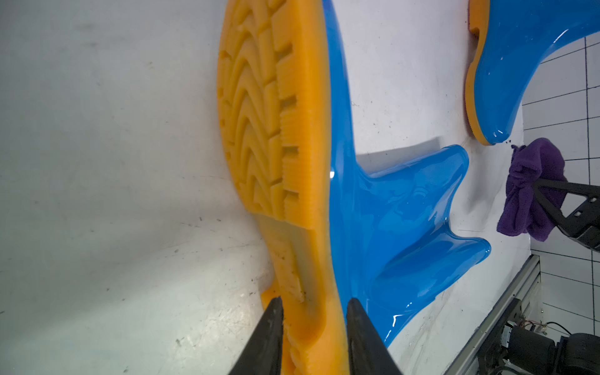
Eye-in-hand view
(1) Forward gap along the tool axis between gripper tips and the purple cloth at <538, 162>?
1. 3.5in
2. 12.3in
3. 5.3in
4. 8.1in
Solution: 4
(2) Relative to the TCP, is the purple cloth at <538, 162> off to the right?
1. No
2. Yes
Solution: 2
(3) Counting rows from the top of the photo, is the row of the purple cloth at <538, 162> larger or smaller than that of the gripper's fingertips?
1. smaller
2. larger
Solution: 1
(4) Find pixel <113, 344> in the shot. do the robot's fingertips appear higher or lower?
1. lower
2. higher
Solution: 2
